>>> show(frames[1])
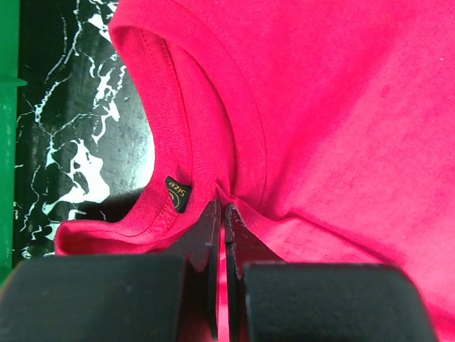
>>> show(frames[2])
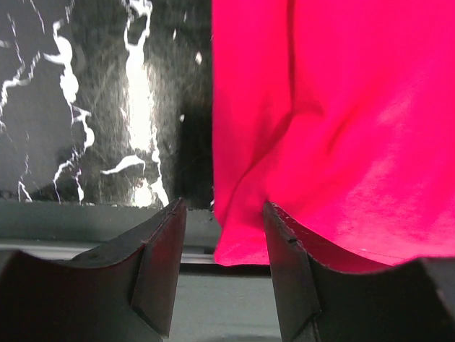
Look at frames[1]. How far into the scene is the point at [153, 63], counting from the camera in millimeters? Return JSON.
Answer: {"value_mm": 140}
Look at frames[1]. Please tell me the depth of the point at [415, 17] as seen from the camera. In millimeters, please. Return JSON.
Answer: {"value_mm": 128}
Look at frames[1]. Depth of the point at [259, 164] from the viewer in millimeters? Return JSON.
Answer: {"value_mm": 159}
